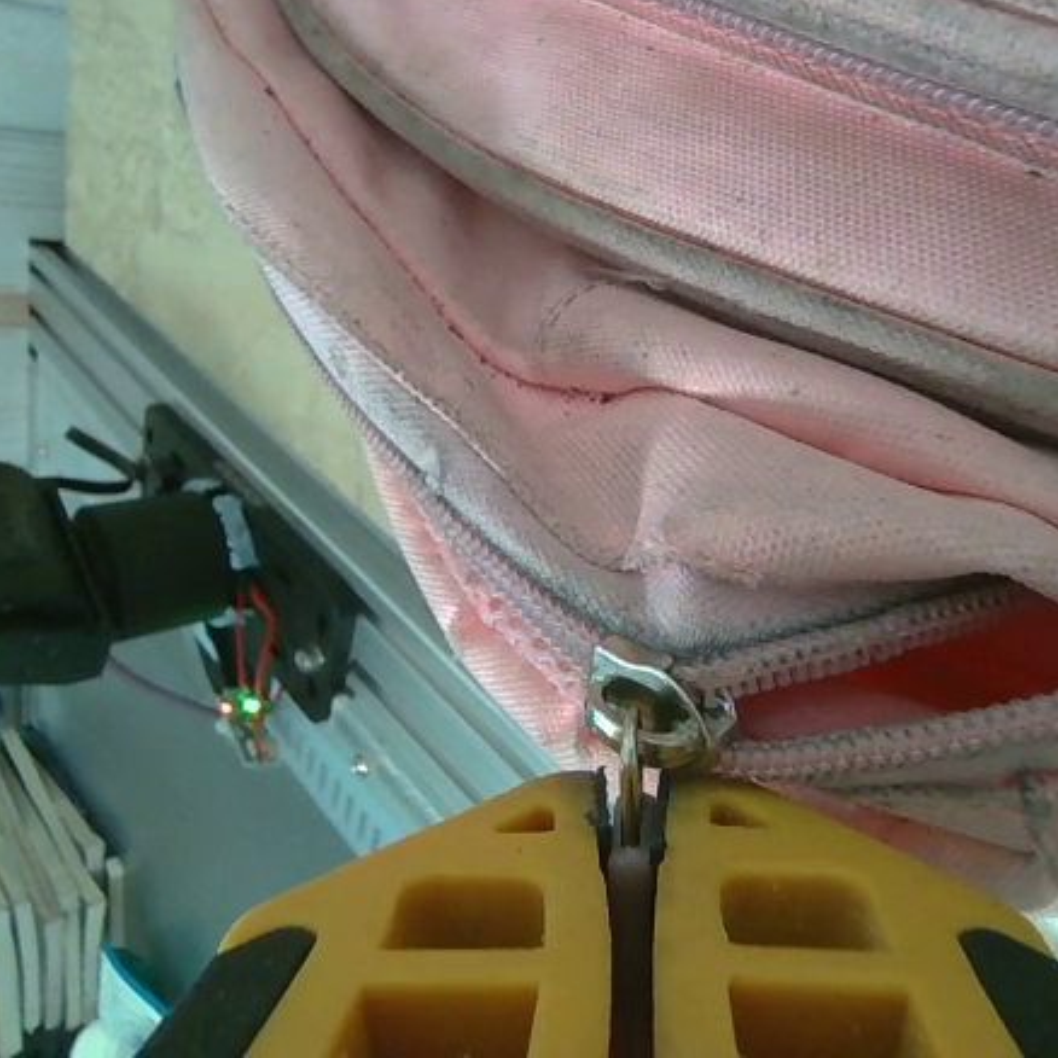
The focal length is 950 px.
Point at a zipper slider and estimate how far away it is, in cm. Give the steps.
Position in the image: (641, 708)
Opposite edges: (592, 673), (719, 747)
Size in pixels = sqrt((719 - 592)^2 + (747 - 673)^2) = 147 px
Real size ≈ 1.5 cm
Depth = focal length * real size / size in pixels = 950 * 1.5 / 147 = 9.7 cm
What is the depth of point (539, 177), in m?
0.128
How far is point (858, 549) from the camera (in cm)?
9.4
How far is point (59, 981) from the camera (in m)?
0.660
